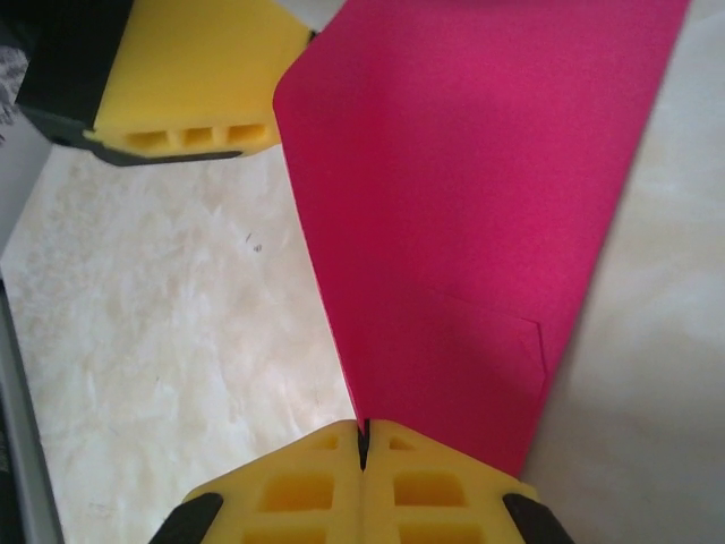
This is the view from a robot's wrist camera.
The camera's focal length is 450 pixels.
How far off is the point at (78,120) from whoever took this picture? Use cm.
9.9 centimetres
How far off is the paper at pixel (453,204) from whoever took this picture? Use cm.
11.5 centimetres
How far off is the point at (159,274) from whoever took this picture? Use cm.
23.6 centimetres
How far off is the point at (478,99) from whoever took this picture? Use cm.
12.0 centimetres
